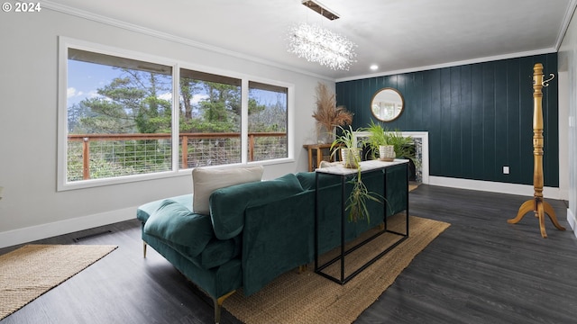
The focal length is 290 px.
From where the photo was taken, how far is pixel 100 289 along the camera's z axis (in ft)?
6.78

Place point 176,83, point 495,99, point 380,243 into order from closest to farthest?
1. point 380,243
2. point 176,83
3. point 495,99

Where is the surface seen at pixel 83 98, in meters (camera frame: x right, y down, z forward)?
(-2.41, -0.75, 3.44)

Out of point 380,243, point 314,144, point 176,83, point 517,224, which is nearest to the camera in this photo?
point 380,243

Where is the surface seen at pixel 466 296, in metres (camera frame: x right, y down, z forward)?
(1.19, 0.90, 1.95)

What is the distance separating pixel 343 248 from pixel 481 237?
73.0 inches

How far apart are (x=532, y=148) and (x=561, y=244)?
2702 millimetres

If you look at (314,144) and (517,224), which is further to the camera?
(314,144)

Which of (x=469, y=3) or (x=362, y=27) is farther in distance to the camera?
(x=362, y=27)

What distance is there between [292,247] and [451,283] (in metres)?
1.18

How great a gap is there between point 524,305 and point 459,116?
4.48 m

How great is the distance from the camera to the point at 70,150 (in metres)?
3.38

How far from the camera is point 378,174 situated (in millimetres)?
2979

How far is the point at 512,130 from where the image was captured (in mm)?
5051

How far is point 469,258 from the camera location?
2.54m

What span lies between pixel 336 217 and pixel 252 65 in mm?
3718

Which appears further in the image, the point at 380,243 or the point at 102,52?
the point at 102,52

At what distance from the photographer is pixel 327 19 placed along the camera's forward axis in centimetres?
340

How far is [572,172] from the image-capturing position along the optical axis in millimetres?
3303

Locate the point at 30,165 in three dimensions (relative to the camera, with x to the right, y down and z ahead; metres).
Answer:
(-2.64, 0.03, 2.99)

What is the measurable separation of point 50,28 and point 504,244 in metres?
5.12

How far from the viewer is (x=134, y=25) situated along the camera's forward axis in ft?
12.0

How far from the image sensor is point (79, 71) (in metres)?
3.39
